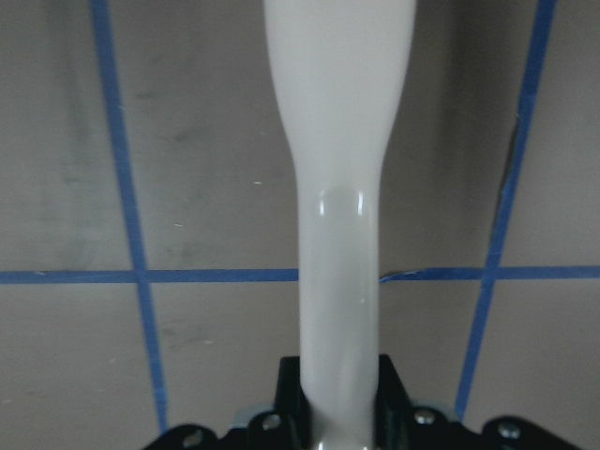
Along the camera's viewing axis, pixel 202,273 is 11.6 inches out.
Between pixel 57,101 and pixel 402,421, the object deeper in the scene is pixel 57,101.
Of pixel 474,23 and pixel 583,213, the one farther from the camera is pixel 583,213.
Pixel 142,145 is at a depth of 10.1 inches.
The distance from the camera to pixel 82,17 comes out to 9.0 inches.
The distance of pixel 82,17 from pixel 583,213 is about 12.4 inches.
